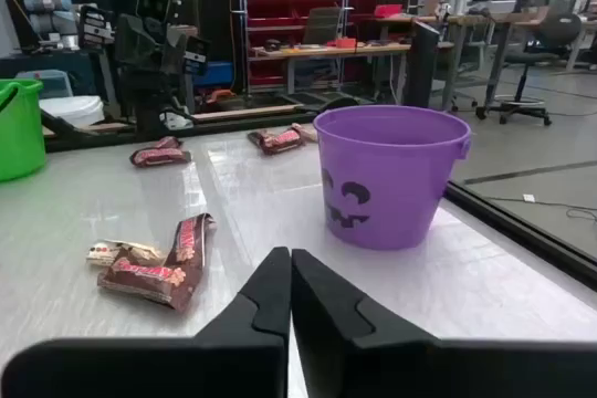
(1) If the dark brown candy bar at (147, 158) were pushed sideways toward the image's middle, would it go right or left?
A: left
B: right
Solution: B
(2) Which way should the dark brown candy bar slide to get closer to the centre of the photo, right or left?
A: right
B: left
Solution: A
